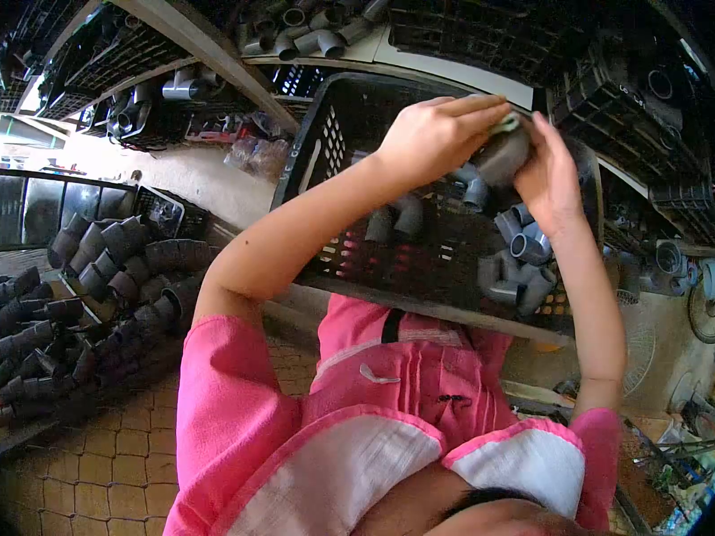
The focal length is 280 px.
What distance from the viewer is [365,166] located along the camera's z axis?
261mm

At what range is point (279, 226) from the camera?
0.837 feet

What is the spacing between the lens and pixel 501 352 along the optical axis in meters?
0.456

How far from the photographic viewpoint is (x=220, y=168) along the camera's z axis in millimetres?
1202

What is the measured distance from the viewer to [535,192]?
9.87 inches

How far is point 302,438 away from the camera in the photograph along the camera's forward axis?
0.149 metres

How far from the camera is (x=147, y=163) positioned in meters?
1.302

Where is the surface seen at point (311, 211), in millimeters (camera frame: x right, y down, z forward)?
(-44, -55, 259)

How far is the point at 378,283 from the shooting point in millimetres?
470

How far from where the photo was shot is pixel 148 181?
4.377 ft
